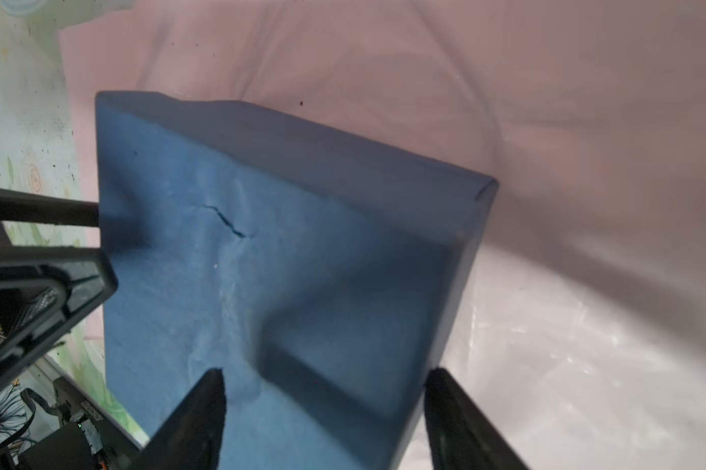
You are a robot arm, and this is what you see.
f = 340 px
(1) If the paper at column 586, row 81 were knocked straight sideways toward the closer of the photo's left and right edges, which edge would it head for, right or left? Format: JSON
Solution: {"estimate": "right"}
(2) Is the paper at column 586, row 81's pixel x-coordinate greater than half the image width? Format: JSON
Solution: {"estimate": "yes"}
